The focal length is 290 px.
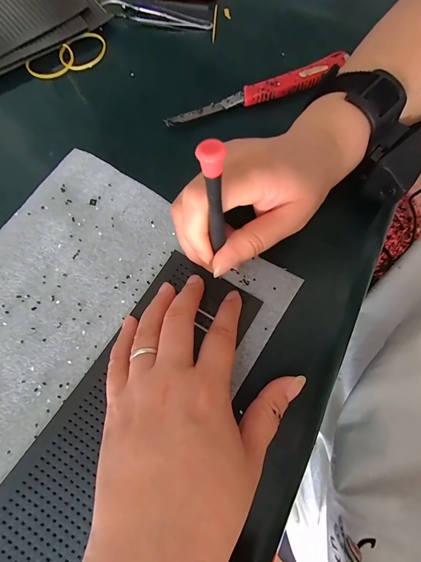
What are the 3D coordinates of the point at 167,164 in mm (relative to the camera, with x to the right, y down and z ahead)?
(-58, -154, 388)

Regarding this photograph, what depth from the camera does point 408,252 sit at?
0.256 meters

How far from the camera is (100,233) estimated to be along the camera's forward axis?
0.240m

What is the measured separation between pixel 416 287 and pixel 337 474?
0.171 meters

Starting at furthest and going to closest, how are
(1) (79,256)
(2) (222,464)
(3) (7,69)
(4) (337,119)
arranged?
(3) (7,69), (1) (79,256), (4) (337,119), (2) (222,464)

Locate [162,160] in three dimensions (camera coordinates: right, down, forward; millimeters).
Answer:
(-64, -159, 386)

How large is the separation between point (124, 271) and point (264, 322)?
11.7 cm

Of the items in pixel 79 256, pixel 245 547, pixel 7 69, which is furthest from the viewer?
pixel 7 69

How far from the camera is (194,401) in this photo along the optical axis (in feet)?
0.481

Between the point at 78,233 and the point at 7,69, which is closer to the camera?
the point at 78,233

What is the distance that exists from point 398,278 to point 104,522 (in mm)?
281

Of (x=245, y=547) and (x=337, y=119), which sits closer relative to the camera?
(x=245, y=547)

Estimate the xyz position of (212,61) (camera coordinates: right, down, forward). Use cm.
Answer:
(0.2, -24.2, 32.2)

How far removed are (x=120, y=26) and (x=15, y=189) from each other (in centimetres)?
22.9

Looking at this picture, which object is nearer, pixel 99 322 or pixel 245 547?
pixel 245 547

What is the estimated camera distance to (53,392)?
8.07 inches

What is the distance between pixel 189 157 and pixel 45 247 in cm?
22.3

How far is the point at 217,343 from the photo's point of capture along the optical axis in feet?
0.577

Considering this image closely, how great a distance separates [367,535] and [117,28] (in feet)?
1.646

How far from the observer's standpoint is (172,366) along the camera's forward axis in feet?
0.522

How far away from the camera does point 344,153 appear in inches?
8.04

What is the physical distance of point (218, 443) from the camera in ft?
0.453

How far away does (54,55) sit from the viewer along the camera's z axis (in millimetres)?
300
